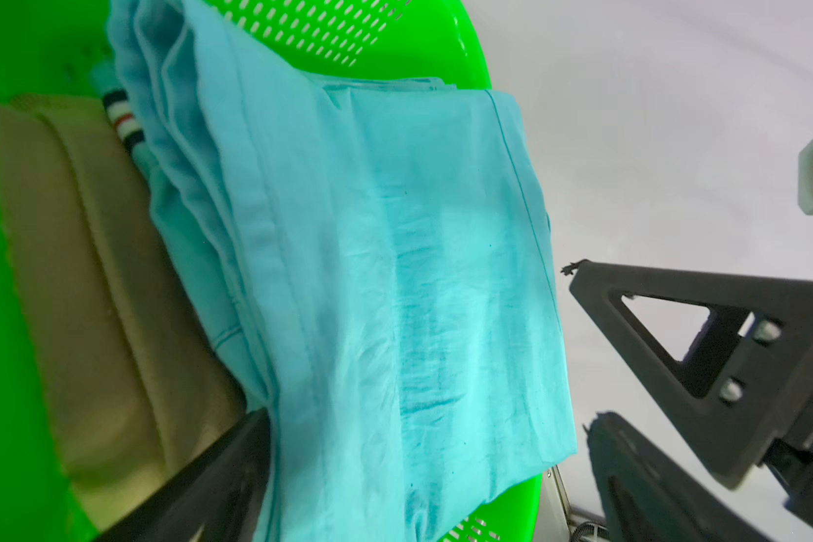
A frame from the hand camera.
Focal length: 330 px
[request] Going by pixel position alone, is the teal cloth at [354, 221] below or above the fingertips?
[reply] Above
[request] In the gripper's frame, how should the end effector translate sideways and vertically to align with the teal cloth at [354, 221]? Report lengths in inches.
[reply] 1.5 inches to the left, 1.2 inches up
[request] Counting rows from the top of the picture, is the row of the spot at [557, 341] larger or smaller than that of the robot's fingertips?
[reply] Smaller
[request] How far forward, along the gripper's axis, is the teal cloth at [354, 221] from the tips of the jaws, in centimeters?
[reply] Approximately 7.0 centimeters
